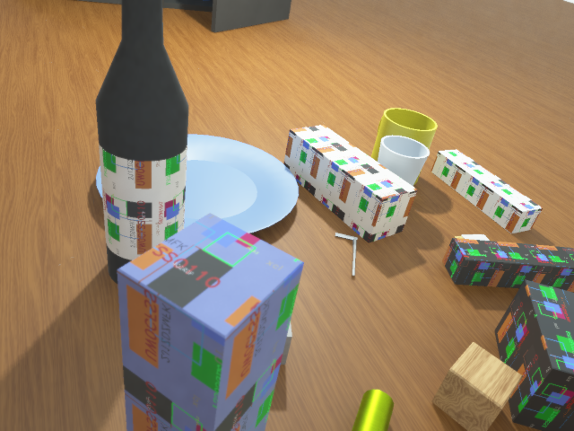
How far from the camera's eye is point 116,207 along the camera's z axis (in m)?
0.422

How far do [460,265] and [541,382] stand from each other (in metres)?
0.189

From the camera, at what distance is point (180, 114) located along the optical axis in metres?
0.391

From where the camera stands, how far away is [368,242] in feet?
1.983

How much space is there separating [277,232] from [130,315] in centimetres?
35.6

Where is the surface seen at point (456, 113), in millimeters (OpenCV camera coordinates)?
(412, -247, 1107)

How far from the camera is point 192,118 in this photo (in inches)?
32.96

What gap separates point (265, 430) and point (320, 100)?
78.8 cm

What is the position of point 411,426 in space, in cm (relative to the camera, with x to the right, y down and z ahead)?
(10.7, 18.1, 39.3)

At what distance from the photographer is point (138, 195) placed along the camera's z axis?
16.13 inches

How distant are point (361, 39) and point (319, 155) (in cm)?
110.0

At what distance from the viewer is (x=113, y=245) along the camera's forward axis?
1.477 feet

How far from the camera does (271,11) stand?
1.542m

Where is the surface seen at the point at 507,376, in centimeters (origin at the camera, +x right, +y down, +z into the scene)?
(19.0, 13.9, 39.2)

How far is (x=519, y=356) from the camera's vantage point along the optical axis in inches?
16.93

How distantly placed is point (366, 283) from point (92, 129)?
49.7 cm

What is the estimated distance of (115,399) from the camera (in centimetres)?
37.4

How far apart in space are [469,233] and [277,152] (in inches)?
13.08
